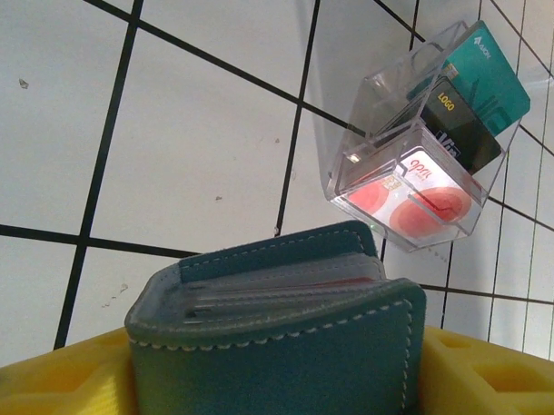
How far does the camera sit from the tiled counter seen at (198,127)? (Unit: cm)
18.0 centimeters.
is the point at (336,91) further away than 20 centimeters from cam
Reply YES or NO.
YES
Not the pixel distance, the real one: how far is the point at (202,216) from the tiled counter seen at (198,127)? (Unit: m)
Roughly 0.045 meters.
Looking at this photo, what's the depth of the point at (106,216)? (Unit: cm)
Depth: 15.5 centimeters.
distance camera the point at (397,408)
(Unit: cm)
About 7.1 centimeters.
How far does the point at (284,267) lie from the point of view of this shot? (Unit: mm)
Estimated at 90 millimeters.
